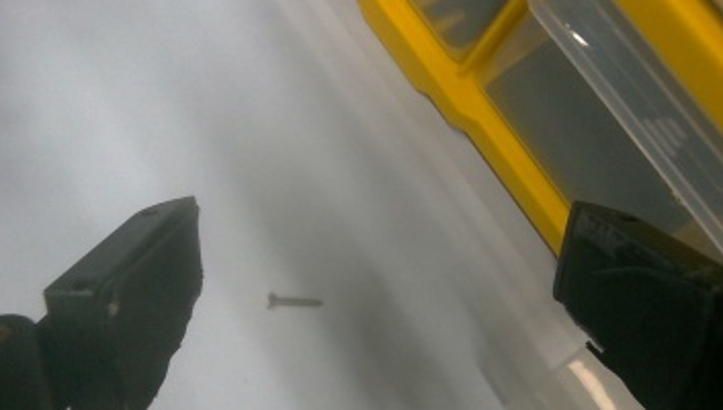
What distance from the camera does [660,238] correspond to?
0.264ft

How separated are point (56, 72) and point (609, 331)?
9.58 inches

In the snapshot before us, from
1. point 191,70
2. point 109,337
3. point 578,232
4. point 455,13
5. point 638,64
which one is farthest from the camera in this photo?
point 191,70

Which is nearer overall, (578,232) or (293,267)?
(578,232)

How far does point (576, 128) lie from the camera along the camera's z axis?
0.17 m

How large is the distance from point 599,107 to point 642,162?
0.076 feet

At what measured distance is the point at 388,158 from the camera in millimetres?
222

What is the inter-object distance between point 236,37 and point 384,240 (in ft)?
0.41

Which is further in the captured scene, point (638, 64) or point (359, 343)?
point (359, 343)

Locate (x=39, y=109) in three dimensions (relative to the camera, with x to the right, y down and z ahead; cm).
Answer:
(-15.2, -4.5, 20.0)

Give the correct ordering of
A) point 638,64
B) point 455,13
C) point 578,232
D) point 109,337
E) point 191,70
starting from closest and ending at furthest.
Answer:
point 109,337
point 578,232
point 638,64
point 455,13
point 191,70

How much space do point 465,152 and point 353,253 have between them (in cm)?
7.7

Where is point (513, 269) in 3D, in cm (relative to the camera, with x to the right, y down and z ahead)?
(7.3, 3.1, 22.1)

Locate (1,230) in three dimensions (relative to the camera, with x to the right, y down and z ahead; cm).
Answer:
(-16.1, 1.1, 18.8)

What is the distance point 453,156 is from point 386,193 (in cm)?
4.0

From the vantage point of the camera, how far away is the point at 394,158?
0.22 metres

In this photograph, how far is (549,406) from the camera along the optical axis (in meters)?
0.21

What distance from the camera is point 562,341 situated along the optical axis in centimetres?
21.9

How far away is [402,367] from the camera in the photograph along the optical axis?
0.20 metres

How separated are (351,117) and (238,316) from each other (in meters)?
0.11

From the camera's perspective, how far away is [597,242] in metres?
0.09

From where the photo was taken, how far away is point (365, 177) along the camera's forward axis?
0.717 ft
